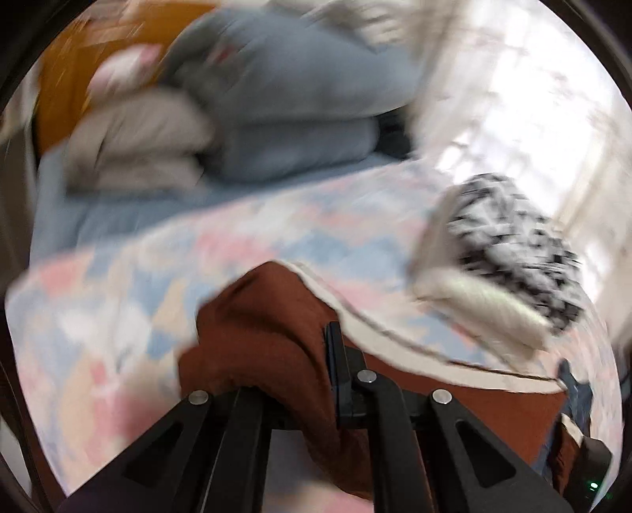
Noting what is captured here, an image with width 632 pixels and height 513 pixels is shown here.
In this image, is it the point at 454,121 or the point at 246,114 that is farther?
the point at 454,121

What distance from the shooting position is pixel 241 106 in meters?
0.332

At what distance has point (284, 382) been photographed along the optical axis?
0.066 metres

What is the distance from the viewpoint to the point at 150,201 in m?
0.324

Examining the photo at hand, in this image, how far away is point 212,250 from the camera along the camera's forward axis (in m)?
0.285

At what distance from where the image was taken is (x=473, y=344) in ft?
0.957

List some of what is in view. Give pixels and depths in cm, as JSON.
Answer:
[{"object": "bed", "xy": [118, 315], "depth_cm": 17.3}]

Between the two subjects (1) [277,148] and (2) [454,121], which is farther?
(2) [454,121]

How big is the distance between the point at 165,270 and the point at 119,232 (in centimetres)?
11.6

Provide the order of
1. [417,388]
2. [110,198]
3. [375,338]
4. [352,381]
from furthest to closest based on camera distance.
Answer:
[110,198], [375,338], [417,388], [352,381]

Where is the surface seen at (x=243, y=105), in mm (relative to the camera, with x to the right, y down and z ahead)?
(-118, -273, 330)

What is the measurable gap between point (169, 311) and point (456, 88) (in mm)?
1361

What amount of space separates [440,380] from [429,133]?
46.99 inches

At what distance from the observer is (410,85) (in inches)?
19.51

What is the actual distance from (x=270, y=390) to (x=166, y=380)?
148mm

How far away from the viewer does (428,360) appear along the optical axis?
25.3 centimetres

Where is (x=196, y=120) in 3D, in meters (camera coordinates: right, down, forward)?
(-0.230, -0.287, 0.369)

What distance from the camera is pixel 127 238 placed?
0.246 meters
